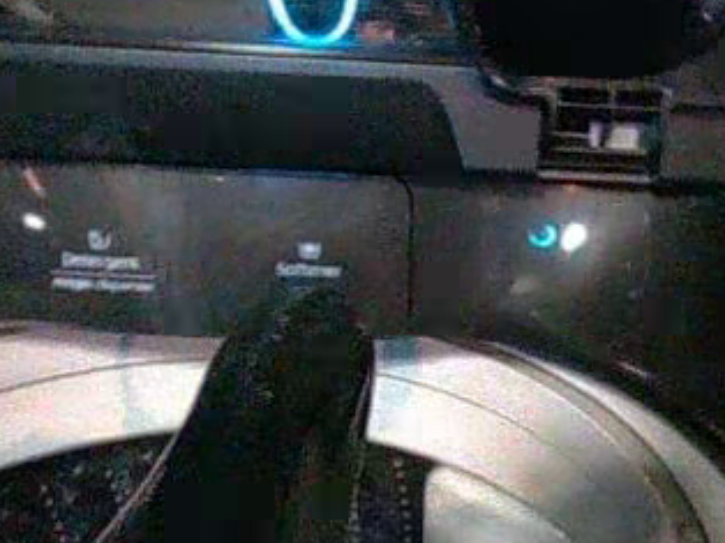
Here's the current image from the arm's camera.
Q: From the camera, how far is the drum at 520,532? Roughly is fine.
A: about 44 cm
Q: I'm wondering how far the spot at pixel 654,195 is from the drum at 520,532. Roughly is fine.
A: about 17 cm
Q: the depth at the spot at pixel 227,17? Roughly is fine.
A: about 39 cm
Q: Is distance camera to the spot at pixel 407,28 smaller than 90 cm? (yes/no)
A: yes
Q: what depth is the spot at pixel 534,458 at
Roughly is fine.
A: about 43 cm
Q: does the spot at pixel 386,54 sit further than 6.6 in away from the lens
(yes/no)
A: yes
